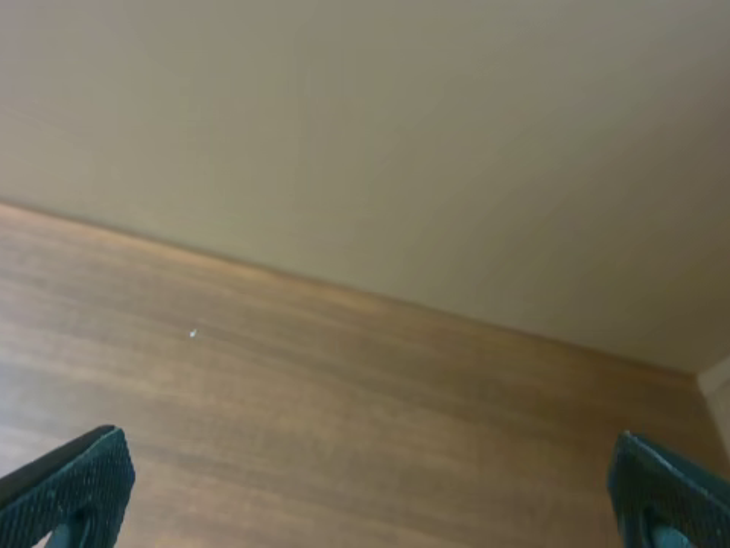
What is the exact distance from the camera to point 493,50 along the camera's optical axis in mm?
381

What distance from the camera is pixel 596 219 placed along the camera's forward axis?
0.485 meters

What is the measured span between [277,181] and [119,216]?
19.8cm

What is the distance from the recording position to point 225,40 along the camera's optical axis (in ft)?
1.303

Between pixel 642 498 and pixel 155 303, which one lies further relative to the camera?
pixel 155 303

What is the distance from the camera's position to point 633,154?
431 mm

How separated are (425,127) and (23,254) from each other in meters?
0.426

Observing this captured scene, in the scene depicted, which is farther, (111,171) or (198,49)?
(111,171)

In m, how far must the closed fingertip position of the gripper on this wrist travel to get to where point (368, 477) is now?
0.380

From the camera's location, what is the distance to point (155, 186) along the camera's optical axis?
0.514 metres

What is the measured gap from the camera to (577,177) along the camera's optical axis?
1.484ft

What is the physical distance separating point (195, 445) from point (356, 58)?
1.153 feet

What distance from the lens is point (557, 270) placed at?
1.762 feet

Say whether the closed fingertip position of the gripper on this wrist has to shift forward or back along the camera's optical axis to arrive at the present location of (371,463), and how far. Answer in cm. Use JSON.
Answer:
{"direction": "forward", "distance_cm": 35.9}

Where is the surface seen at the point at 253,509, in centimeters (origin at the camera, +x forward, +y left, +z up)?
(40.4, 9.1, -19.2)

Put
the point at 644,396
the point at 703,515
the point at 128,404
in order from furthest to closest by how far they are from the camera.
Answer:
the point at 644,396 > the point at 128,404 > the point at 703,515

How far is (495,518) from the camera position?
44.9 centimetres

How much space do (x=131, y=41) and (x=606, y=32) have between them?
37.6cm

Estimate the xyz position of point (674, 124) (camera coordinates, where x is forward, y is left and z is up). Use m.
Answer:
(0.408, -0.260, 0.126)

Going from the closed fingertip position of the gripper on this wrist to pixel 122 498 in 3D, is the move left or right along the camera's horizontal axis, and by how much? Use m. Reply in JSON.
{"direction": "left", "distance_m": 0.047}

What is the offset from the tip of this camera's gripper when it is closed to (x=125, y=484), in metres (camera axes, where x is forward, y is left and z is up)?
(-0.001, 0.047, -0.006)

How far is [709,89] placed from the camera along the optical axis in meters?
0.385

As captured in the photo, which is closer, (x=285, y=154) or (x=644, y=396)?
(x=285, y=154)

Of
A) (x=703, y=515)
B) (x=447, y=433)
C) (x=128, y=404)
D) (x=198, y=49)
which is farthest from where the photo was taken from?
(x=447, y=433)

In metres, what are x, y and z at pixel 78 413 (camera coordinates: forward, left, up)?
(0.418, 0.243, -0.118)

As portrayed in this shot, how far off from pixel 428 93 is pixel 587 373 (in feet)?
1.291

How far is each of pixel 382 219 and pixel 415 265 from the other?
7.4 cm
